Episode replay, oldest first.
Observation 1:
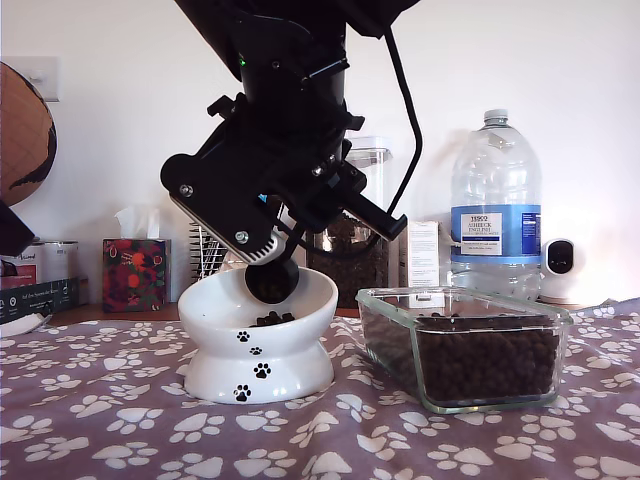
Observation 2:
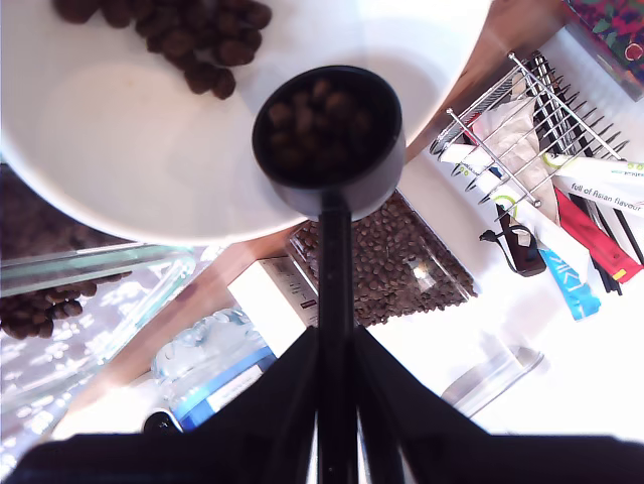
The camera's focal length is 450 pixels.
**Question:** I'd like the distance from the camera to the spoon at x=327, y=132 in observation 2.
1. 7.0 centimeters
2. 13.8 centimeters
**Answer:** 2. 13.8 centimeters

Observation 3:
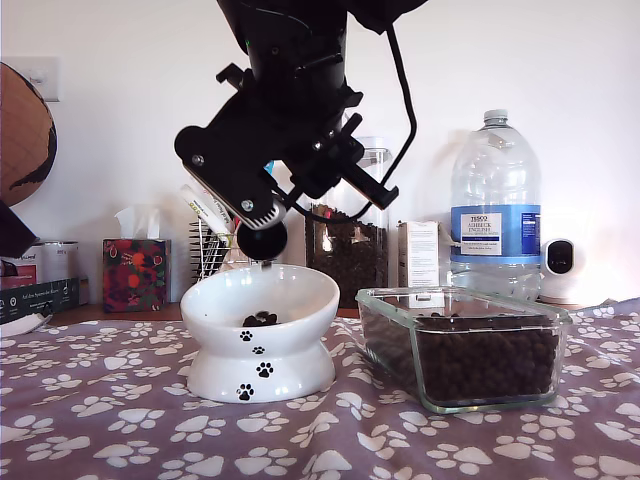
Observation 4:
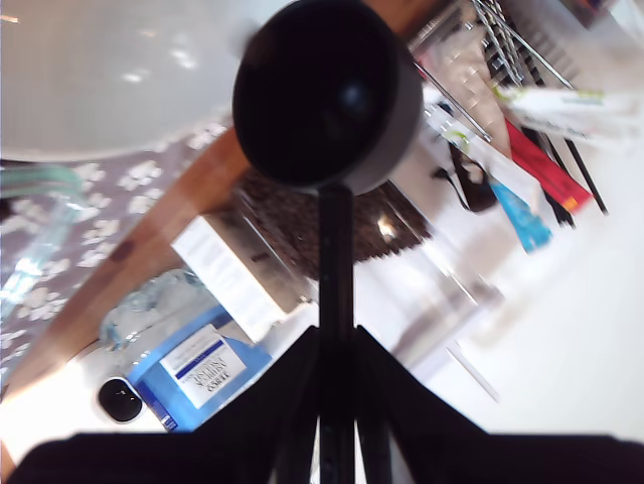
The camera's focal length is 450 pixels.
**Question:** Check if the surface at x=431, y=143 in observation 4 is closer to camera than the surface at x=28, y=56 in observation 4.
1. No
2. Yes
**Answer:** 1. No

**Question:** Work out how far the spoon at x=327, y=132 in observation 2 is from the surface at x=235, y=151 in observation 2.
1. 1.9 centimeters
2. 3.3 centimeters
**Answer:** 2. 3.3 centimeters

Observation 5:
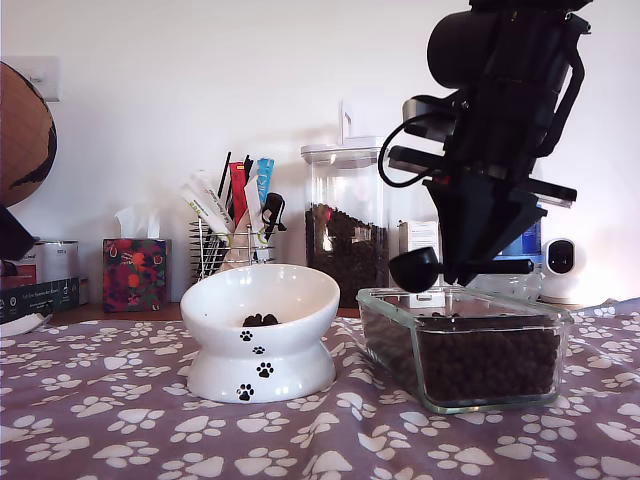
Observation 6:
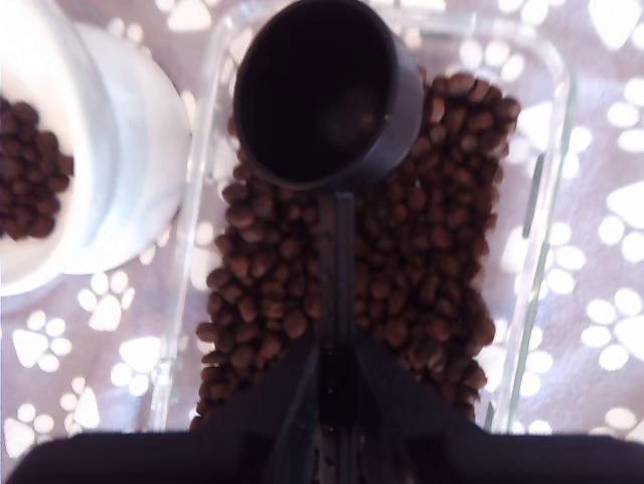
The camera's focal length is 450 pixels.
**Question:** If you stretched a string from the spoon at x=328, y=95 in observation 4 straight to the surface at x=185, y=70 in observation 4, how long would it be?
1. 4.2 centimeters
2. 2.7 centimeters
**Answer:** 1. 4.2 centimeters

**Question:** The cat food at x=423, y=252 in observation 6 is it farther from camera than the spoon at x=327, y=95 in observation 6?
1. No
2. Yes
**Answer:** 2. Yes

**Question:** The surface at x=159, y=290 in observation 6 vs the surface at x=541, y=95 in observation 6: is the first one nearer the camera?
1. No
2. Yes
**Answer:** 1. No

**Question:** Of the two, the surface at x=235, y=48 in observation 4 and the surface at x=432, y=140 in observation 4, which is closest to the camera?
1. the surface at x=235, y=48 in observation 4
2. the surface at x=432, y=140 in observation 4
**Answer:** 1. the surface at x=235, y=48 in observation 4

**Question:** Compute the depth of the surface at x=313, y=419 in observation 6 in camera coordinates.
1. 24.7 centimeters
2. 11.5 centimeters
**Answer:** 2. 11.5 centimeters

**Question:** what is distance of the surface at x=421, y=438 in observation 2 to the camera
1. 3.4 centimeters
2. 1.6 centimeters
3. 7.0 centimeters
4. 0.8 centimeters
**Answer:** 3. 7.0 centimeters

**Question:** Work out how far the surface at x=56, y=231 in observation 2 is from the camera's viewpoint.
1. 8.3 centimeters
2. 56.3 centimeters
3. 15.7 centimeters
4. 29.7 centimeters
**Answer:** 3. 15.7 centimeters

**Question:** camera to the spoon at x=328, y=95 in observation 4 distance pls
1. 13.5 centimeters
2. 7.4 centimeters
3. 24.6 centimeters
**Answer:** 1. 13.5 centimeters

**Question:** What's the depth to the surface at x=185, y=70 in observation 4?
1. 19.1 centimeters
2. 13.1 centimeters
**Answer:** 2. 13.1 centimeters

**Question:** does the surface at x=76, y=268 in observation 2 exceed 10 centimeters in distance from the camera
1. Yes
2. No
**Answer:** 1. Yes

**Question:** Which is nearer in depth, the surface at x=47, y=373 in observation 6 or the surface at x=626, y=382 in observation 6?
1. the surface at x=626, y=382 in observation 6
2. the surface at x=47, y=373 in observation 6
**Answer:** 1. the surface at x=626, y=382 in observation 6

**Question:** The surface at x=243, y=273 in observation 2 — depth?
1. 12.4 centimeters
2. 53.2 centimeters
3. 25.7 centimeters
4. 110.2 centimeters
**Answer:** 2. 53.2 centimeters

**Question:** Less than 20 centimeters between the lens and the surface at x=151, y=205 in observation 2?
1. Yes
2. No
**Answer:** 1. Yes

